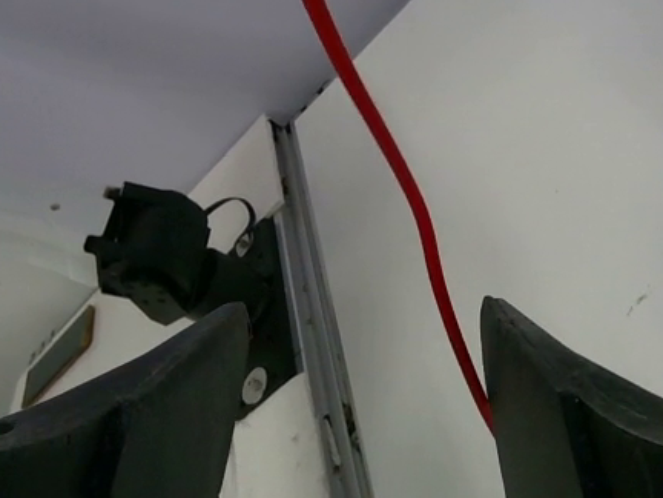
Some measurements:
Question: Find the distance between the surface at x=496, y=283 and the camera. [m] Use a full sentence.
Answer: From the viewpoint of this photo, the surface at x=496, y=283 is 0.353 m away.

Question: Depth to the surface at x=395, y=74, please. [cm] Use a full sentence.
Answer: From the lens, the surface at x=395, y=74 is about 55.1 cm away.

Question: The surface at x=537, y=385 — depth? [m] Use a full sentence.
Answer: Measured from the camera, the surface at x=537, y=385 is 0.093 m away.

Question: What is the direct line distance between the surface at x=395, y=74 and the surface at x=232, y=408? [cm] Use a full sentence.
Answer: Measured in 3D, the distance from the surface at x=395, y=74 to the surface at x=232, y=408 is 46.6 cm.

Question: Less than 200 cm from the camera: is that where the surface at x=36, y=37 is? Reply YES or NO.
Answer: YES

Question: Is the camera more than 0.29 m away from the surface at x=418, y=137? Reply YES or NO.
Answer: YES

